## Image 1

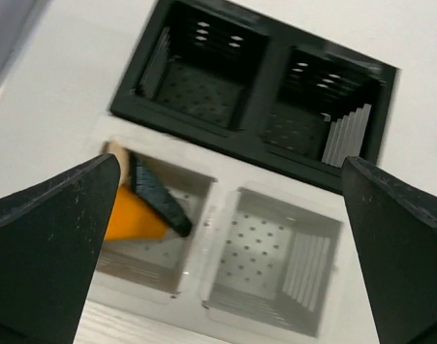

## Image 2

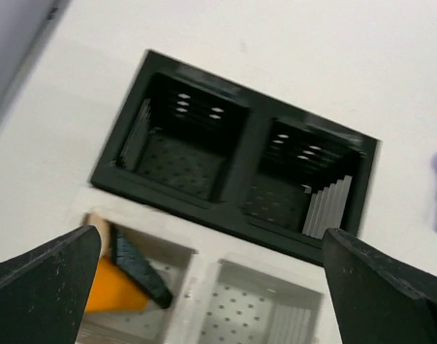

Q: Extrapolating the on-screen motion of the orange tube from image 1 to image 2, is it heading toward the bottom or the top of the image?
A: The bottom
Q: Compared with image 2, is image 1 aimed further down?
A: Yes
